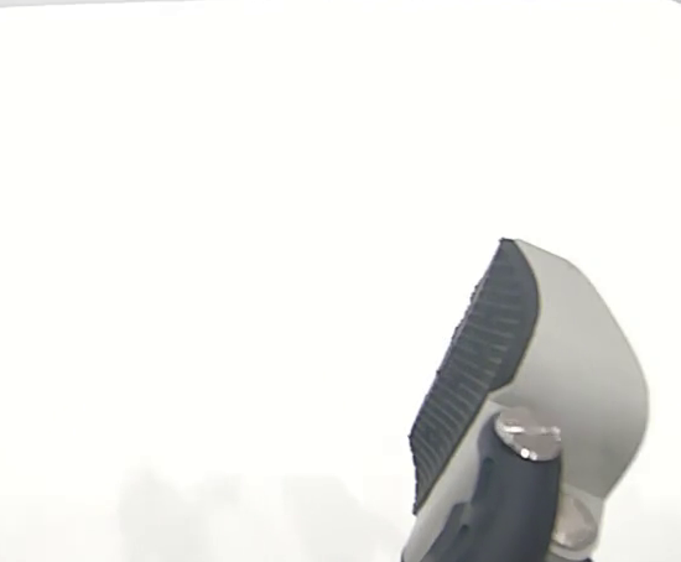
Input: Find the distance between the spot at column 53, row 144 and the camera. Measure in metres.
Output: Approximately 0.351 m.
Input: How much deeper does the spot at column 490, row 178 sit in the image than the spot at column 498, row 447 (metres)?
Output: Approximately 0.262 m.
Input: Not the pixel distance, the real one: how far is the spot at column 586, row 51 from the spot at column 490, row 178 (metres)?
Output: Approximately 0.128 m.
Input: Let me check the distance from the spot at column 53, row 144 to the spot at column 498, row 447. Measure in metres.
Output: Approximately 0.352 m.
